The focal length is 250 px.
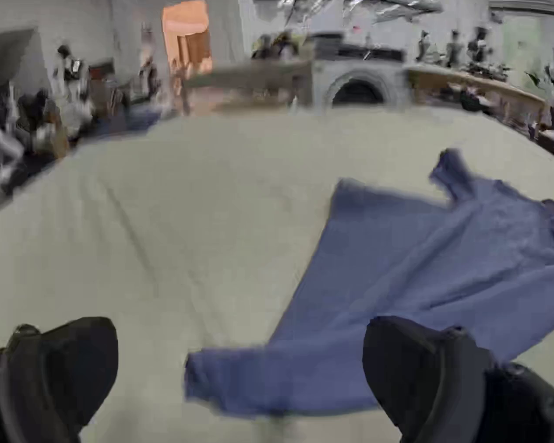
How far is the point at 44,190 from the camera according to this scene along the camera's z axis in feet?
1.588

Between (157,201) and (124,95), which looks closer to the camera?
(157,201)

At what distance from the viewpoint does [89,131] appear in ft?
8.360

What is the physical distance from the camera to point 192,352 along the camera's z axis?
21.5 cm

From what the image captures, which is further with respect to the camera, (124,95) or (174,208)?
(124,95)

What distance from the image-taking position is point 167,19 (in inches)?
174.35

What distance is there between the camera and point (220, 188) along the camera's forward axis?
1.506 ft

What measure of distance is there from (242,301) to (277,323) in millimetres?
47

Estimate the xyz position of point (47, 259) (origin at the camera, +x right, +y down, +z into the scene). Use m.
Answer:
(-0.376, 0.074, 0.292)

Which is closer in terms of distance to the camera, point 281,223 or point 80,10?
point 281,223

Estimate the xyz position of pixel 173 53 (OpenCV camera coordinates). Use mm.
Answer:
(-2528, -4315, 5002)

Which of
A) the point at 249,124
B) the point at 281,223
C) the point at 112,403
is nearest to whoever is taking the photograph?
the point at 112,403

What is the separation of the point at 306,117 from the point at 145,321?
0.829 metres

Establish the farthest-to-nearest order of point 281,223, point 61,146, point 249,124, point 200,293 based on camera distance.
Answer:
point 61,146, point 249,124, point 281,223, point 200,293

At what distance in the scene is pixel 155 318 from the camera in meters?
0.242

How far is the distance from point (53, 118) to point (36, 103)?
0.485 m

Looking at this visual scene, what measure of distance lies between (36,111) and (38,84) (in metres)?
0.795

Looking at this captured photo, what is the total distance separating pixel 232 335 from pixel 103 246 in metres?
0.256

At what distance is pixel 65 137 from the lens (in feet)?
7.051

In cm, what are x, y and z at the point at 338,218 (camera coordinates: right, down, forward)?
(9.1, -0.4, 36.5)

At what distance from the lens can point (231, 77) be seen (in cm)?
130.6

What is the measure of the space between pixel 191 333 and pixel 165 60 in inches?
267.04

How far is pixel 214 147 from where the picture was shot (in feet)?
2.069
